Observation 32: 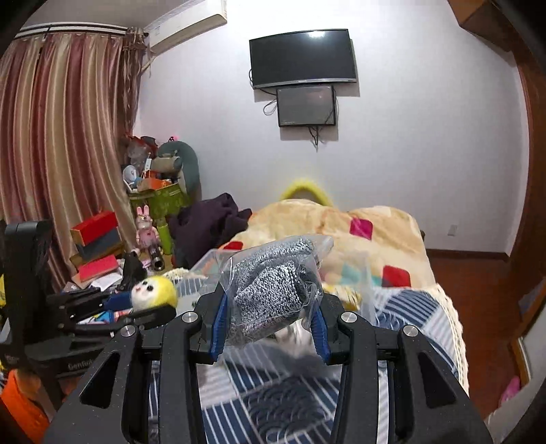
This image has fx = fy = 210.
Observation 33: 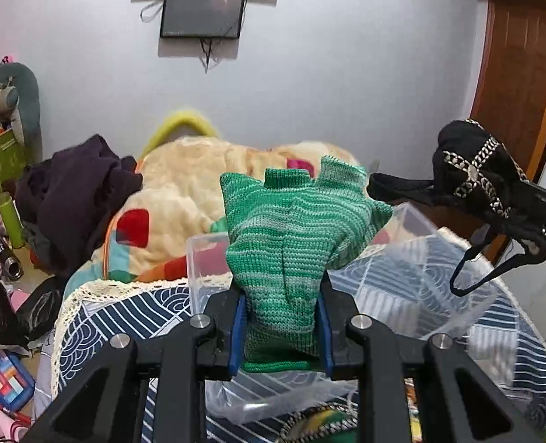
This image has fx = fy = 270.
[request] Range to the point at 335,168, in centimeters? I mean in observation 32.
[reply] 139.0 cm
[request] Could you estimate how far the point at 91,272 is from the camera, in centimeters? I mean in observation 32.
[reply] 67.2 cm
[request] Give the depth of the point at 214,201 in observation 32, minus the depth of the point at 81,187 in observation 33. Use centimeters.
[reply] 39.0 cm
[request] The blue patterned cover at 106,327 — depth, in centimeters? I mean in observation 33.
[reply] 22.4 cm
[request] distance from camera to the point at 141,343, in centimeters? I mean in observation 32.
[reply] 6.3 cm
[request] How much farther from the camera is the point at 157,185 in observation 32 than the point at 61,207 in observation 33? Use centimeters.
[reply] 99.5 cm
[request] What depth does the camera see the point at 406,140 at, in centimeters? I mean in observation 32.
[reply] 111.9 cm
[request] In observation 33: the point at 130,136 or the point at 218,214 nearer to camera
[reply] the point at 218,214
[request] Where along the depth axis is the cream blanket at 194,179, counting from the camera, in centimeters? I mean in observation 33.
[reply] 63.7 cm
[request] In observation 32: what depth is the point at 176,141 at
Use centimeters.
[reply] 162.0 cm
